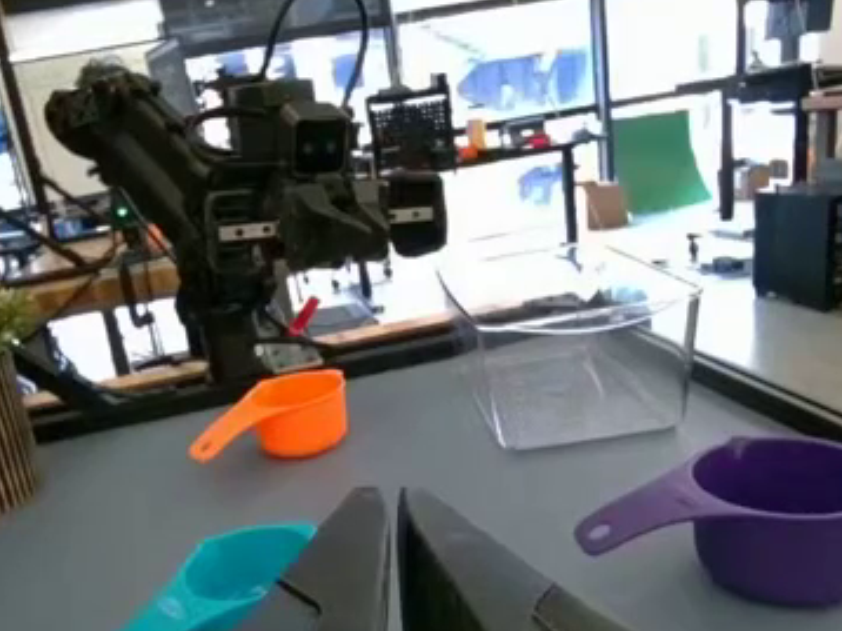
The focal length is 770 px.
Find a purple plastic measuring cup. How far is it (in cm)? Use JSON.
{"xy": [803, 528], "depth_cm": 34.5}
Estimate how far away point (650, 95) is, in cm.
426.4
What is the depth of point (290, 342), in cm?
80.4
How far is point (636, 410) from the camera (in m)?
0.540
